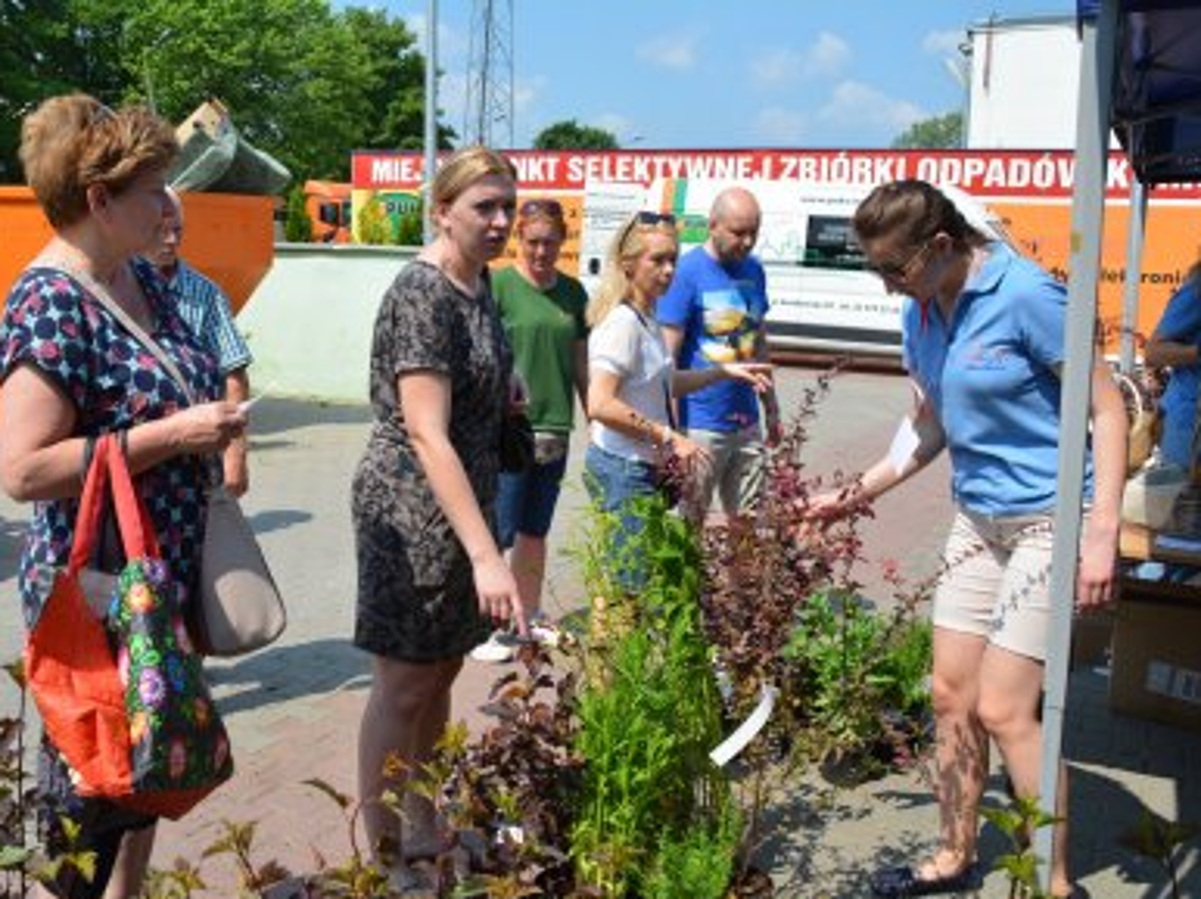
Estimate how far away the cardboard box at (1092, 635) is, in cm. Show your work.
Edge pixels: (1094, 609), (1088, 670)
Real size ≈ 25.1 cm
Size in the image = sqrt((1094 - 1088)^2 + (670 - 609)^2) = 61 px
Focal length ≈ 1300 px
Distance = focal length * real size / size in the image = 1300 * 25.1 / 61 = 534.9 cm
